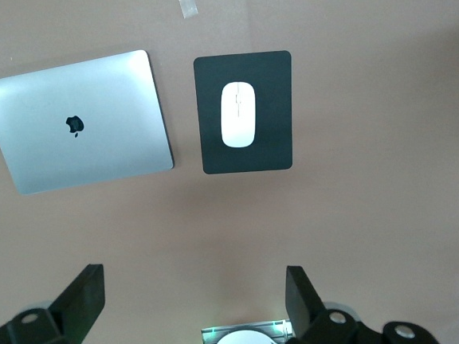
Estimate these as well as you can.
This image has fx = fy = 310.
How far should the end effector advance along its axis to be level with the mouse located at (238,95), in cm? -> Approx. 38 cm.
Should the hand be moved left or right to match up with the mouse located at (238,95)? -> From what I can see, right.
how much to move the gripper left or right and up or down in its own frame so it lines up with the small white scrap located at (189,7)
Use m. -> Go 0.03 m to the left and 0.27 m up.
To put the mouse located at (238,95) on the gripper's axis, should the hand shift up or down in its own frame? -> For pointing at the mouse located at (238,95), the required vertical shift in the gripper's own frame is up.
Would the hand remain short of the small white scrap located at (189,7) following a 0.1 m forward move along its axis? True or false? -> True.
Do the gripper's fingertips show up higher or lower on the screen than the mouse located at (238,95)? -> The gripper's fingertips are lower in the shot.
